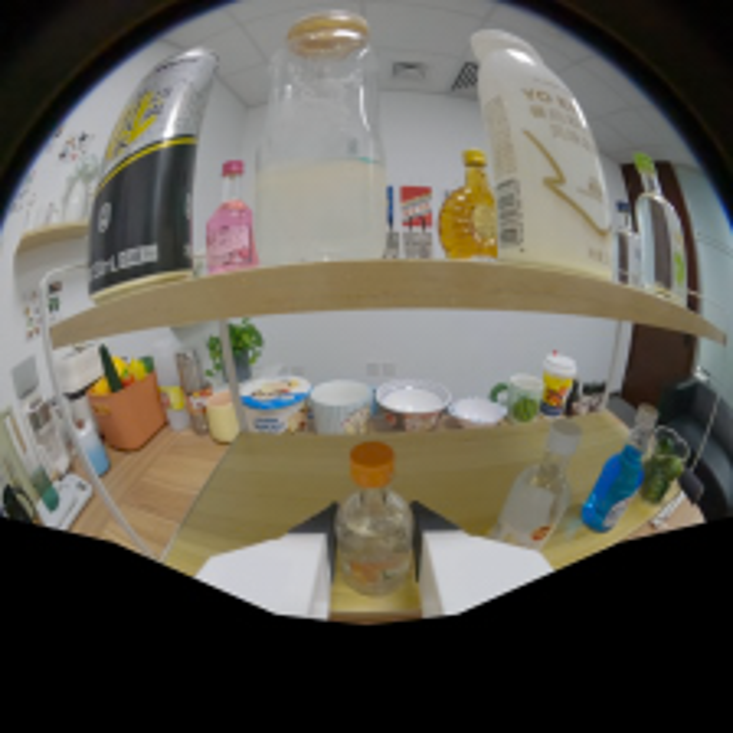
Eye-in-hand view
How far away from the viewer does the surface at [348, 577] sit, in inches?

4.9

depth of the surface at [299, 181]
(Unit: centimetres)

6.8

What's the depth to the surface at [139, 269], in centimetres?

7.4

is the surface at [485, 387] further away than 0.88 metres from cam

yes

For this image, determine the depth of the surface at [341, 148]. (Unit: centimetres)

6.5

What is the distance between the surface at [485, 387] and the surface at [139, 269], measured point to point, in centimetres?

223.5

